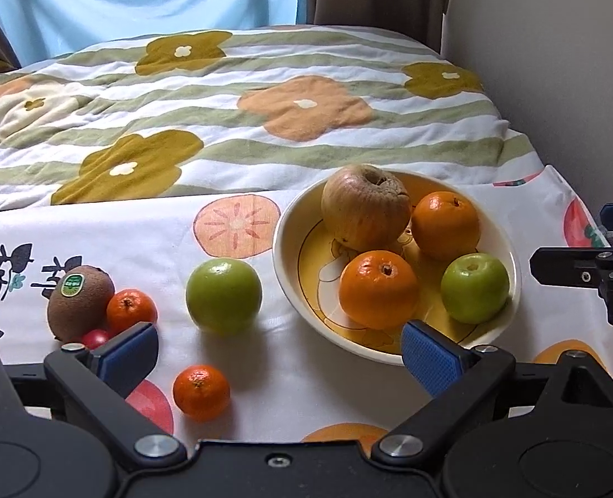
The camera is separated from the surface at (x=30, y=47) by 1244 mm.
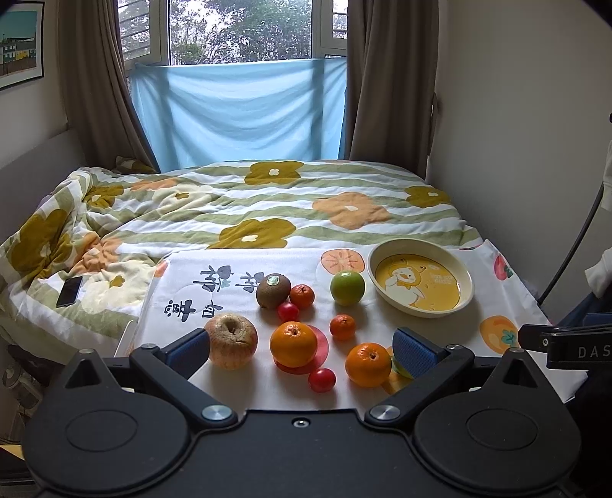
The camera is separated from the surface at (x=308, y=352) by 339 mm.
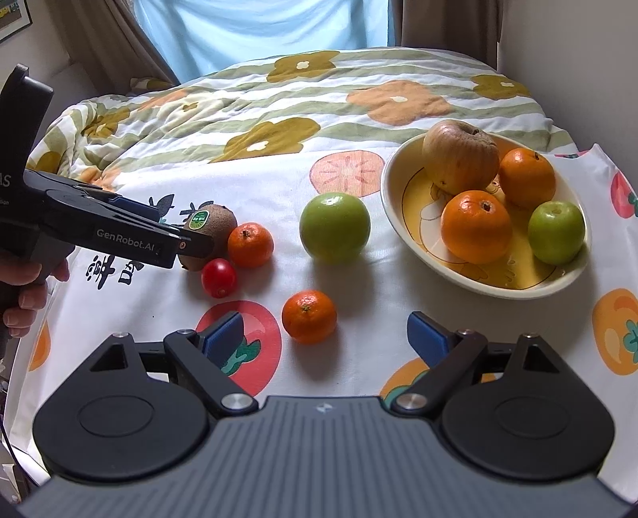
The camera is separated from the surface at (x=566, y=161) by 280 mm.
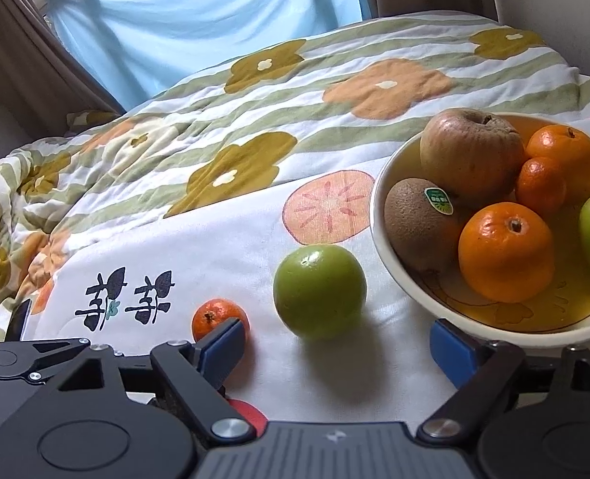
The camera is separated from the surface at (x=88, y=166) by 983 mm.
